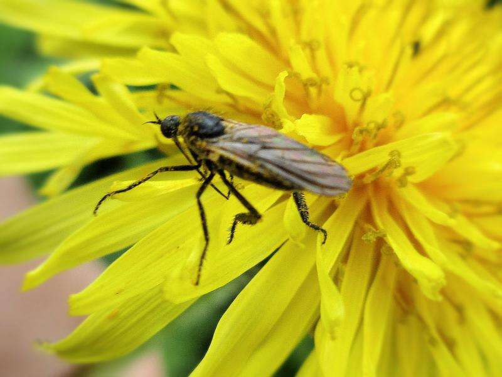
The yellow petal at pixel x=165, y=257 has a depth from the camera of 0.039 meters.
The real-world distance between the fly at pixel x=246, y=164 and point x=441, y=127 is approximately 0.011 meters.
Relative to the camera, point x=397, y=119 sits at a depth of 0.043 meters.
The depth of the fly at pixel x=246, y=164 is 0.038 meters.
Point x=441, y=127 has a depth from the camera of 0.043 meters.
